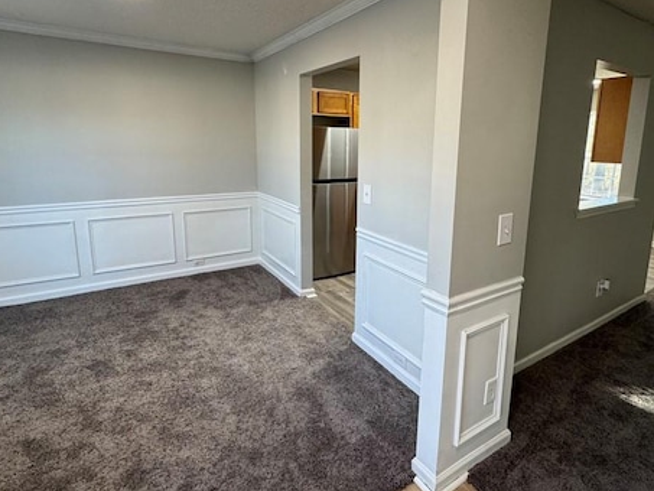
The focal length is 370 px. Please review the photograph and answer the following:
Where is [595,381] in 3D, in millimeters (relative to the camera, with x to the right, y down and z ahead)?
(1728, 859, 2360)

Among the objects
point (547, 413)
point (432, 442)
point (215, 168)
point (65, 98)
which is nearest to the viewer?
point (432, 442)

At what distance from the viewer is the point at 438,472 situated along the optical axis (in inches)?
66.6

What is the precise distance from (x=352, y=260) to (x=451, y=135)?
3.08 m

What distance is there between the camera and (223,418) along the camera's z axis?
2.22 metres

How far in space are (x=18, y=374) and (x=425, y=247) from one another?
2.73 m

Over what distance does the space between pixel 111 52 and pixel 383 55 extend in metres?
2.77

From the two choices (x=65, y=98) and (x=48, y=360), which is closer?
(x=48, y=360)

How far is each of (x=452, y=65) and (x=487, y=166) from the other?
1.35 feet

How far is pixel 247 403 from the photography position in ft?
7.61

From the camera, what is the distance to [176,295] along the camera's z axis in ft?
12.5

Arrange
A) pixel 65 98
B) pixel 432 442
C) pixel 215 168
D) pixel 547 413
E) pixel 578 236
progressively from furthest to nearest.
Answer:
pixel 215 168, pixel 65 98, pixel 578 236, pixel 547 413, pixel 432 442

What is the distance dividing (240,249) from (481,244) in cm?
346

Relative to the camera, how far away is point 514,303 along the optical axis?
68.4 inches

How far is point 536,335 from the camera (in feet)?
8.26

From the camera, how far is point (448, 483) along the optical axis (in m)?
1.73

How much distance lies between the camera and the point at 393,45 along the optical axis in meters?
2.08

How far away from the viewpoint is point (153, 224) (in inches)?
160

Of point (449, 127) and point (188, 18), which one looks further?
point (188, 18)

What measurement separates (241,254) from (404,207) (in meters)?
2.79

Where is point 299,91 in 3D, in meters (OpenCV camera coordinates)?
(-0.23, -1.38, 3.19)

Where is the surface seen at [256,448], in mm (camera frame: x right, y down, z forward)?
(-338, 990, 2001)

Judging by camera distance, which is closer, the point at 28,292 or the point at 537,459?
the point at 537,459
